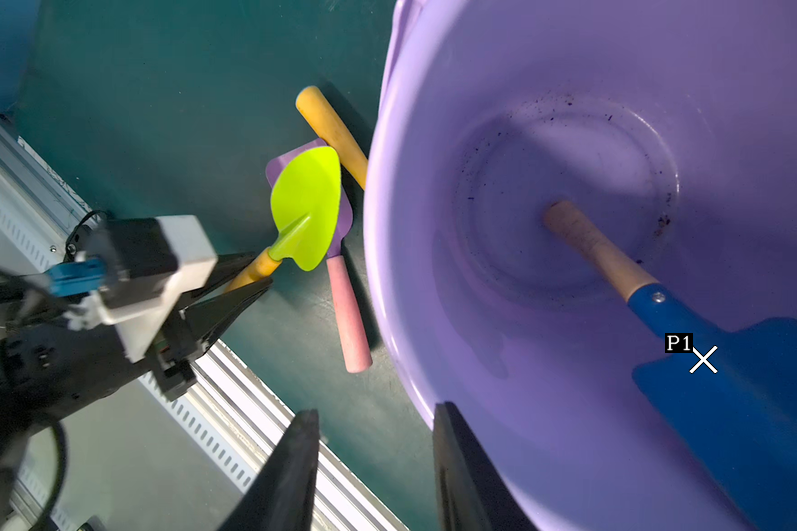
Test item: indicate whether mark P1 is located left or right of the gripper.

right

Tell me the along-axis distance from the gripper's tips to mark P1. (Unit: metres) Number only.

0.034

